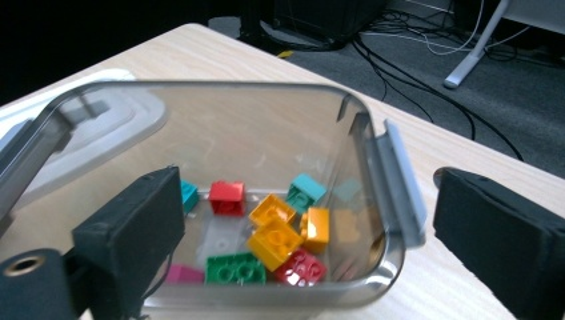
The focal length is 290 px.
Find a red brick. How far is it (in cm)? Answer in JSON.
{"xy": [227, 198], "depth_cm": 27.3}
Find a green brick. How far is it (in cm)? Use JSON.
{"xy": [235, 267], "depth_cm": 24.5}
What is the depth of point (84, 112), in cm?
22.9
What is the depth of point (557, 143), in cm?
127.5
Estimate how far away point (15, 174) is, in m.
0.18
